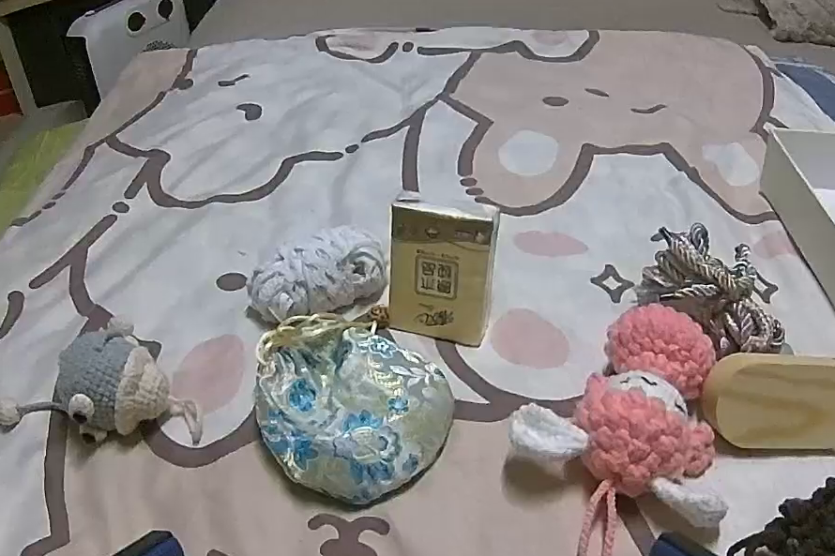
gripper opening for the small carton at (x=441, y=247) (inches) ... 2.1
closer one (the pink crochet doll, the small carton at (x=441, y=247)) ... pink crochet doll
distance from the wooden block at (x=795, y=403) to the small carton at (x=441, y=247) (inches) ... 7.7
